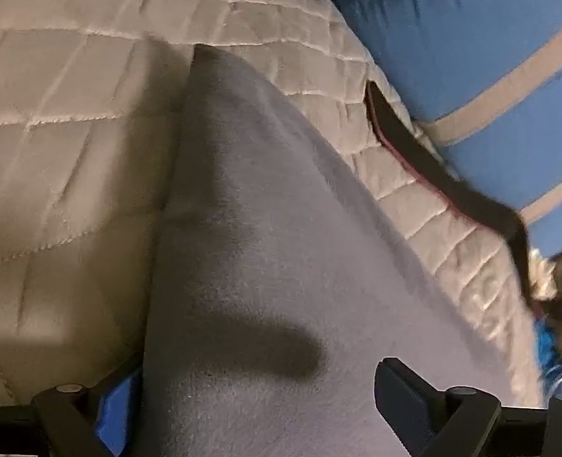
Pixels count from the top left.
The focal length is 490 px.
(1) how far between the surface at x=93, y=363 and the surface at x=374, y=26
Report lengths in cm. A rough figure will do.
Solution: About 43 centimetres
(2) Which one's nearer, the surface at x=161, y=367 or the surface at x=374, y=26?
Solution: The surface at x=161, y=367
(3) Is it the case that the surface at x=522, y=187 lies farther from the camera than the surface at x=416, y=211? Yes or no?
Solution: Yes
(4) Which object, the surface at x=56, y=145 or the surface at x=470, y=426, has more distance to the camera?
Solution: The surface at x=56, y=145
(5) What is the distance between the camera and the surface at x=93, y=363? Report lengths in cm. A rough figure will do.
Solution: About 14 centimetres
